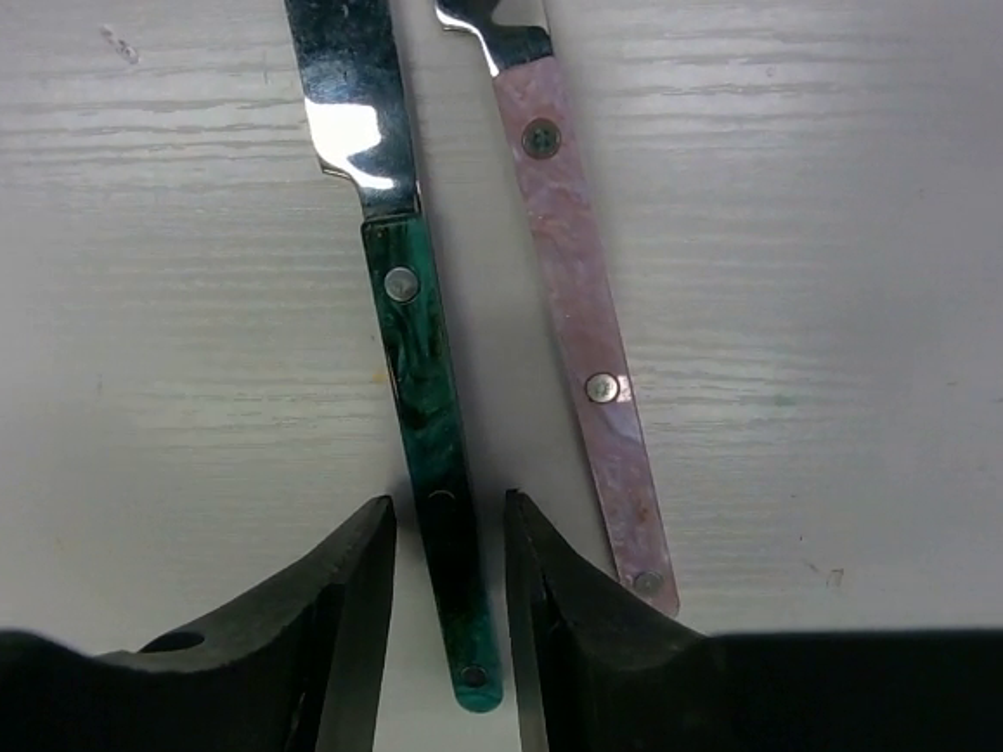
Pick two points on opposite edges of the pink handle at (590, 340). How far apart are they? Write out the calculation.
Physical size ≈ 1.1 cm
Edges: (561, 348), (620, 333)
Apparent size = √((620 - 561)² + (348 - 333)²) = 61 px
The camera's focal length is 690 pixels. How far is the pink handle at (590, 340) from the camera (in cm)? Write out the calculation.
Distance from the camera = focal length × physical size / apparent size = 690 × 1.1 / 61 = 12.4 cm
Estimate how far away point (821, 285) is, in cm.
13.0
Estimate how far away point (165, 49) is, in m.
0.12
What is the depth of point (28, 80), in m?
0.12
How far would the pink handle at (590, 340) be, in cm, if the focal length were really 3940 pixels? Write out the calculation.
Distance from the camera = focal length × physical size / apparent size = 3940 × 1.1 / 61 = 71.0 cm
